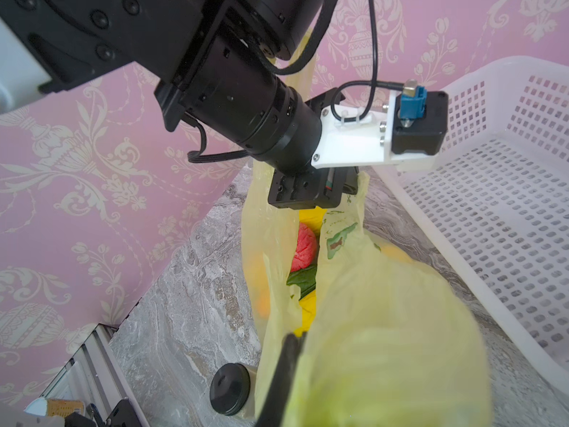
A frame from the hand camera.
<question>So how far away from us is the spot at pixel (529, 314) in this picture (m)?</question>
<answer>0.256</answer>
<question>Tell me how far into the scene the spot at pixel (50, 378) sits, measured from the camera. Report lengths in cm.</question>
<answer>53.8</answer>
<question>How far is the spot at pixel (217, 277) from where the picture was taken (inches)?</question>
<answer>19.7</answer>
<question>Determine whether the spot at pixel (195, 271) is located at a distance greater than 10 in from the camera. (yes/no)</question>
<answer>yes</answer>
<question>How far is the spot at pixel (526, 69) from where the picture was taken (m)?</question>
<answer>0.321</answer>
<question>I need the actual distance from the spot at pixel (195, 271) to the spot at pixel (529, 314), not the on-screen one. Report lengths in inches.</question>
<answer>21.1</answer>
